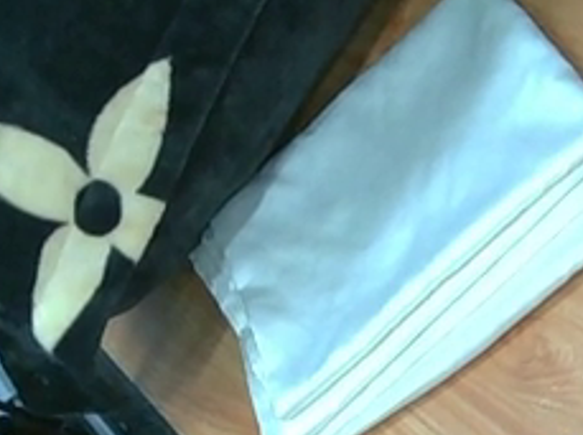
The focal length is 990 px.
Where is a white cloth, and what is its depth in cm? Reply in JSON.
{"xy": [439, 202], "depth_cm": 51.0}
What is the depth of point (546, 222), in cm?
46.3
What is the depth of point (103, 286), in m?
0.53
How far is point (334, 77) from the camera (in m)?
0.61
